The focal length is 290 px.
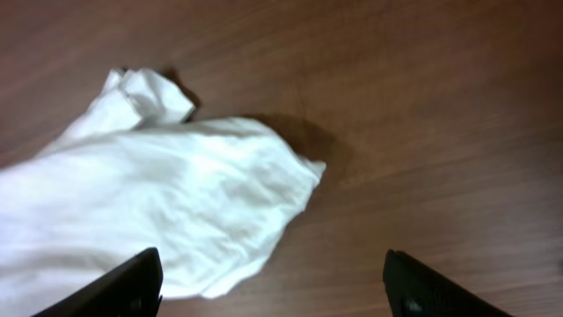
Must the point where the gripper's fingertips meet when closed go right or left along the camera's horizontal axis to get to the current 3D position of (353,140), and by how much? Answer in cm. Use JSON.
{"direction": "right", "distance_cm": 6.4}

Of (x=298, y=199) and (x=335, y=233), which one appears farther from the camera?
(x=335, y=233)

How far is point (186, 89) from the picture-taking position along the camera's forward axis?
26.8 centimetres

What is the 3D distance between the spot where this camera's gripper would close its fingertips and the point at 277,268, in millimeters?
203

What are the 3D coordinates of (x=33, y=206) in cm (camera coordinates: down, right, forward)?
(5.0, -24.8, 28.5)

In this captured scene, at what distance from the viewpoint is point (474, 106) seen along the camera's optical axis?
0.220 meters

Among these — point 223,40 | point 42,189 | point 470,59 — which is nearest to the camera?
point 470,59

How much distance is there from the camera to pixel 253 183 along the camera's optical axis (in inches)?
9.40

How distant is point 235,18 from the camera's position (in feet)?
0.804

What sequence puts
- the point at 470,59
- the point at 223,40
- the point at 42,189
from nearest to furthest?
the point at 470,59 → the point at 223,40 → the point at 42,189

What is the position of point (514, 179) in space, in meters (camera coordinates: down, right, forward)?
(0.017, 0.186, 0.224)

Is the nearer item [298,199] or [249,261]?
[298,199]

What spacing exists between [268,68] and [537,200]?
0.792 feet

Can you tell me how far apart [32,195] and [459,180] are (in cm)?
39.7

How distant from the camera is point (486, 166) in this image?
0.226 meters

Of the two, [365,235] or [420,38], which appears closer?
[420,38]

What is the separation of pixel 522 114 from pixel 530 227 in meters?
0.092

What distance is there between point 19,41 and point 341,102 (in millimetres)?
338

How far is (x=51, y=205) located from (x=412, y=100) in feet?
1.153

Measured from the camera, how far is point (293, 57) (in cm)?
24.1

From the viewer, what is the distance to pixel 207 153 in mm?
247

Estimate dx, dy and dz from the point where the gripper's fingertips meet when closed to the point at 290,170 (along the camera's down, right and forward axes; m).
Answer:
(-0.025, 0.009, 0.130)

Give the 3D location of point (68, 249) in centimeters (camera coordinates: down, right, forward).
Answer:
(9.5, -21.8, 29.2)

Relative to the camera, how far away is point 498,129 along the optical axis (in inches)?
8.63

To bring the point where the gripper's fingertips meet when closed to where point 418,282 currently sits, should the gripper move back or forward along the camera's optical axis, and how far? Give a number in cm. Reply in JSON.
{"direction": "back", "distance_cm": 2.1}

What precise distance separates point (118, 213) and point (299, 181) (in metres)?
0.179

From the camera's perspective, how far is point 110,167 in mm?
264
